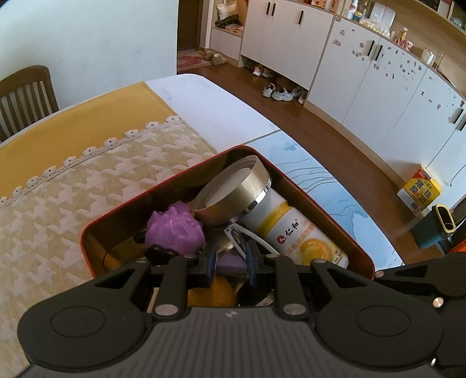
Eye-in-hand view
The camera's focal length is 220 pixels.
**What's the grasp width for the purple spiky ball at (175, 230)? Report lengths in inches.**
1.8

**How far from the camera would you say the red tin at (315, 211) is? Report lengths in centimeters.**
18.4

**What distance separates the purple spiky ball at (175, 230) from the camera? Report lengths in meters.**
0.162

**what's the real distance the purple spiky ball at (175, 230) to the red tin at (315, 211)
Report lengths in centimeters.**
12.1

